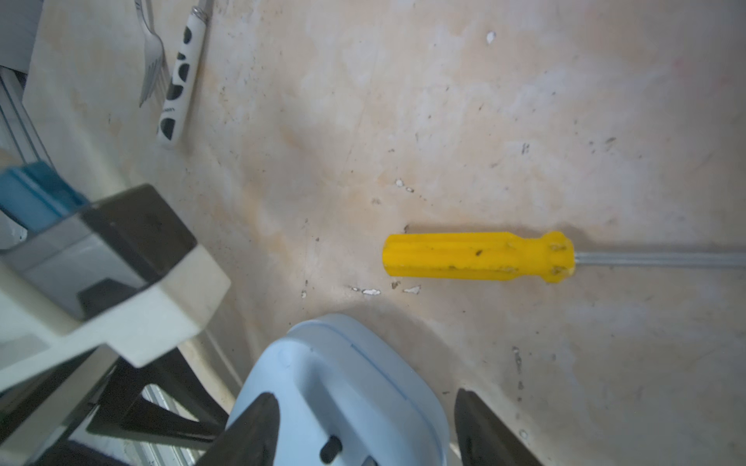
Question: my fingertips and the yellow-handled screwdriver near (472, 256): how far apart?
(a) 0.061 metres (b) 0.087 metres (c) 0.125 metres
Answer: a

